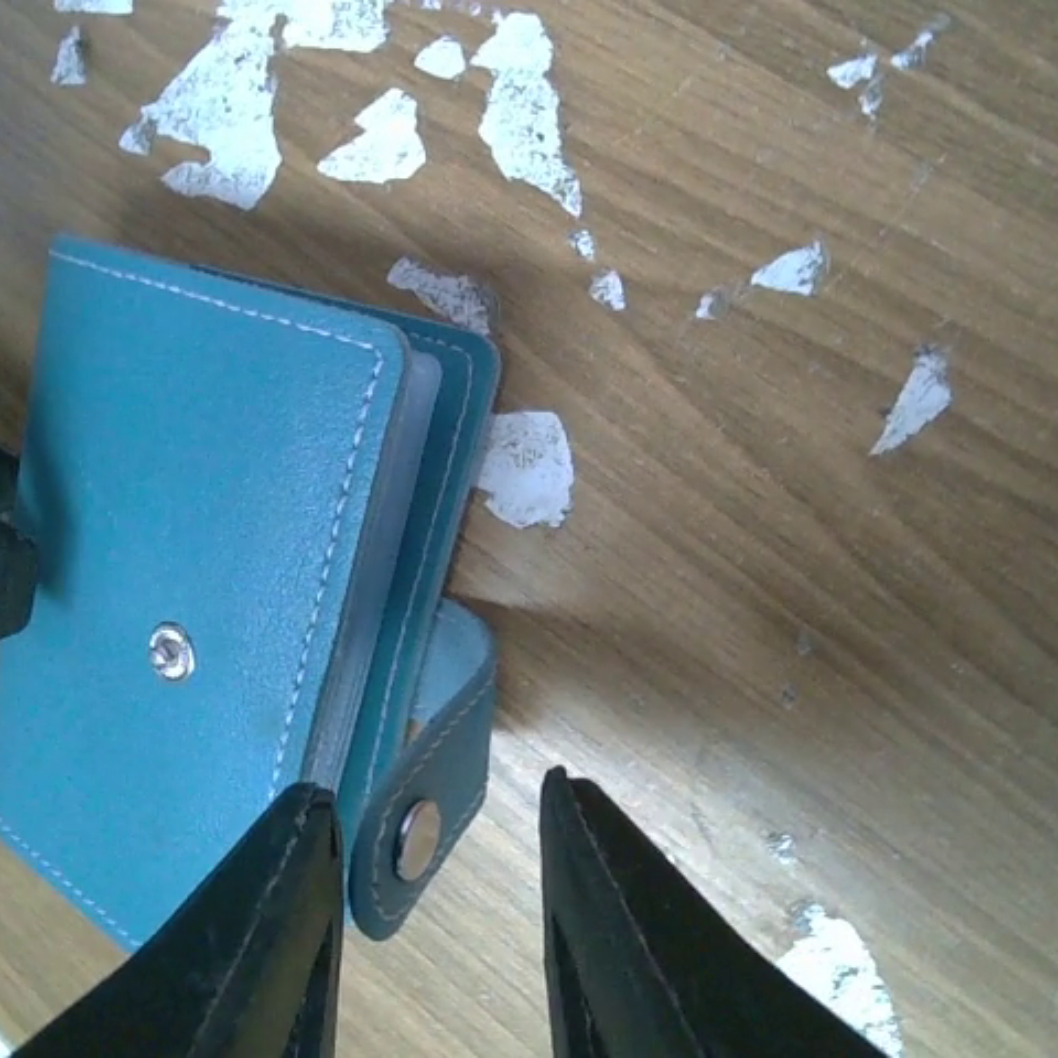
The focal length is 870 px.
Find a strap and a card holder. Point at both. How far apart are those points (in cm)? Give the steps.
Strap: at (441, 770), depth ≈ 10.8 cm
Card holder: at (245, 474), depth ≈ 11.4 cm
Offset in the image plane ≈ 4.6 cm
Depth offset = 11.4 - 10.8 = 0.6 cm
Straight-line distance = sqrt(offset in the image plane^2 + depth offset^2) = sqrt(4.6^2 + 0.6^2) = 4.6 cm
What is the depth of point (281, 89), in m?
0.141
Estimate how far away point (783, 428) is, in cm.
12.1
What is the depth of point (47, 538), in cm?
13.6
